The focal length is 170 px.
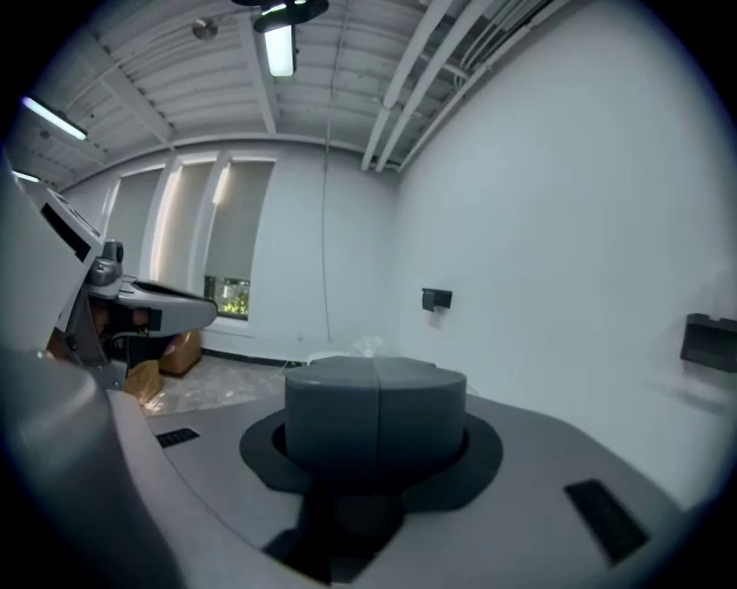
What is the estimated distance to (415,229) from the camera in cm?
145.0

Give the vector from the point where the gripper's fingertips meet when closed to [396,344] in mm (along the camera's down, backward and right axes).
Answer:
(372, -1369, 233)

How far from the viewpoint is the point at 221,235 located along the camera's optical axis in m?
1.64

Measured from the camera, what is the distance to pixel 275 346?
1762mm

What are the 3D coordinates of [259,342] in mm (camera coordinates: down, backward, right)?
(514, -1706, -1224)

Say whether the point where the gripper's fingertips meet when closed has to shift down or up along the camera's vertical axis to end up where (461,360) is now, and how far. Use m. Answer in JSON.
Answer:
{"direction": "down", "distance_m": 0.256}

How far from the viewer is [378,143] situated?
1.64 m

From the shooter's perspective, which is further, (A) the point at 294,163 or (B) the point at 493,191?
(A) the point at 294,163

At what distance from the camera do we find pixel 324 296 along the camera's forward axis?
1.88 meters

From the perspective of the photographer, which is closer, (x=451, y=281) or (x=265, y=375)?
(x=451, y=281)

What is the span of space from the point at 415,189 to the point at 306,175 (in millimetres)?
1273

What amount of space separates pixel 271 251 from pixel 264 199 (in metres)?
0.64

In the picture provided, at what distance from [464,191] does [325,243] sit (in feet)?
4.76

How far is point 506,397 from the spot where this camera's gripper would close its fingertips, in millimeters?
711

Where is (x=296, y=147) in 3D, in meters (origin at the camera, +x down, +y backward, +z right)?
(-1.863, -1.707, -0.931)

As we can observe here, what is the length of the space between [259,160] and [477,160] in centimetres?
243.6

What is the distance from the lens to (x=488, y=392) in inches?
22.32

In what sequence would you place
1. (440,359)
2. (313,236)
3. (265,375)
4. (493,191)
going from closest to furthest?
(493,191), (440,359), (265,375), (313,236)

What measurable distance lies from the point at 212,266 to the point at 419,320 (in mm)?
2333

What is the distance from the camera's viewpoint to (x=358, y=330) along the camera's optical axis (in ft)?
6.56

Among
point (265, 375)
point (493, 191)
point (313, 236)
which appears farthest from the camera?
point (313, 236)

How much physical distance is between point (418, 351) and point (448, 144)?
156.2cm

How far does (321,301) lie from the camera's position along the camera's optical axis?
1878 millimetres

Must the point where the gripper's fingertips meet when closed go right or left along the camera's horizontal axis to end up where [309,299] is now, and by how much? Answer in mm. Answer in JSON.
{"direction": "left", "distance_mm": 663}

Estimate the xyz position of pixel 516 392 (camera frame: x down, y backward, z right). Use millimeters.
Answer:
(341, -458, 511)

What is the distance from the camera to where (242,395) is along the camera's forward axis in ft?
3.79

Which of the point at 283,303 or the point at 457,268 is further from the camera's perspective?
the point at 283,303
